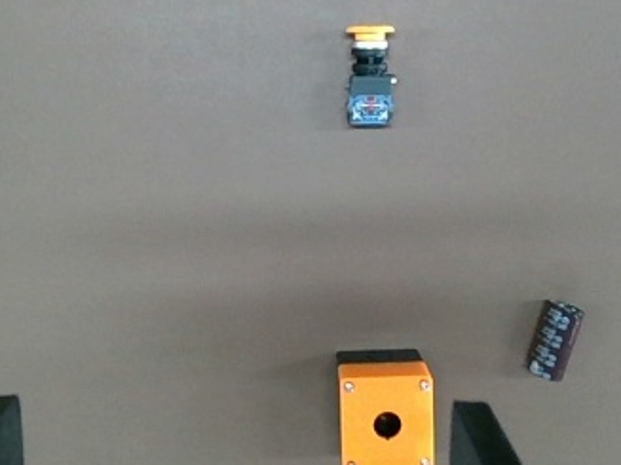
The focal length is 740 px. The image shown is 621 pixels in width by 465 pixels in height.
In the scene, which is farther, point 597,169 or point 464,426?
point 597,169

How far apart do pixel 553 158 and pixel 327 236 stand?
0.657 ft

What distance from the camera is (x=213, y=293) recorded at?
634 millimetres

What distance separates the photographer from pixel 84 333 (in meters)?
0.639

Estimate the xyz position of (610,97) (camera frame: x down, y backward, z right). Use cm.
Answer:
(-11.3, -60.8, 25.0)

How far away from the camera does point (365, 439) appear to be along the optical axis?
1.962 ft

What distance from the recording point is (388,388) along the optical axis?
59.0 cm

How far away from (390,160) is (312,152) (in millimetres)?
65

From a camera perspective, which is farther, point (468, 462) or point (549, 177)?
point (549, 177)

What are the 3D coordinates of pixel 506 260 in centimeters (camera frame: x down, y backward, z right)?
(2.3, -63.3, 16.5)

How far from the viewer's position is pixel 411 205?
2.042 feet

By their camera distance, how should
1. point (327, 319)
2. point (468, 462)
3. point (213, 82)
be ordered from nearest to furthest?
point (468, 462) → point (213, 82) → point (327, 319)

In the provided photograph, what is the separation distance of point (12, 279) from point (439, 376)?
14.80 inches

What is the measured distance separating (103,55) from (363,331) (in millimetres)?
319

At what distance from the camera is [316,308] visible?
63.8 cm

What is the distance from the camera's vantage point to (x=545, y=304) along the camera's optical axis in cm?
64.1

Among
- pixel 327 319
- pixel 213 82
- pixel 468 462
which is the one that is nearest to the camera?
pixel 468 462

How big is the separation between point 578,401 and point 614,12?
333mm

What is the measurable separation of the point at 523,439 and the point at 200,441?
0.922 feet

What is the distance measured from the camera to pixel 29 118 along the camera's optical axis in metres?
0.602

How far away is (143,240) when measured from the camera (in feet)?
2.047

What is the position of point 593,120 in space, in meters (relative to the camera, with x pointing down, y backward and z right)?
(-0.094, -0.611, 0.236)

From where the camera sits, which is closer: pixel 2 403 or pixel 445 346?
pixel 2 403
